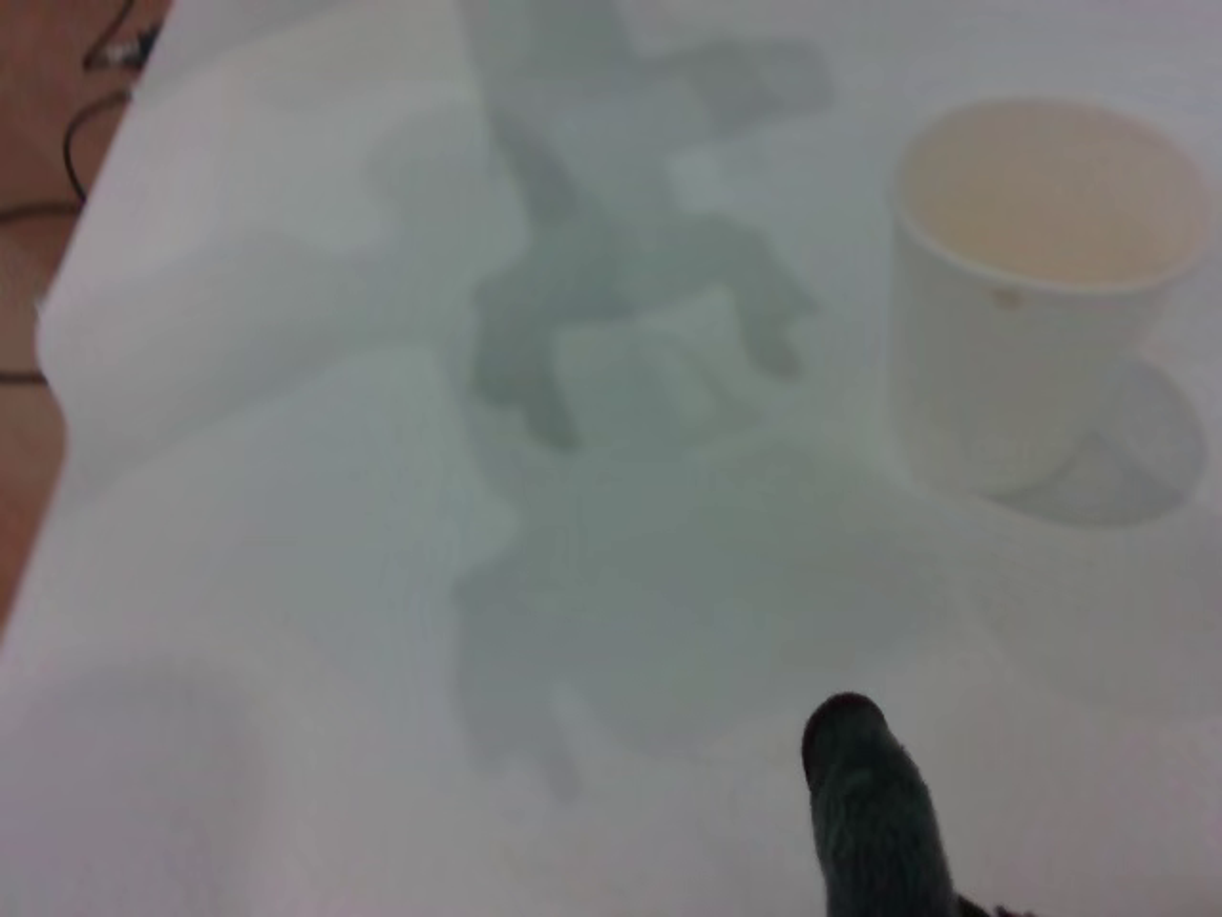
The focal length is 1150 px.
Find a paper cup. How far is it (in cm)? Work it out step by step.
Position in the image: (1051, 214)
Edge pixels: (1045, 476), (1055, 100)
Span in the image = sqrt((1055 - 1045)**2 + (476 - 100)**2) = 376 px
True span ~ 10.4 cm
Depth = focal length * true span / span in the image = 1150 * 10.4 / 376 = 31.8 cm
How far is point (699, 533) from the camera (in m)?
0.323
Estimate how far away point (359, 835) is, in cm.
26.9
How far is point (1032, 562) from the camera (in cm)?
31.6
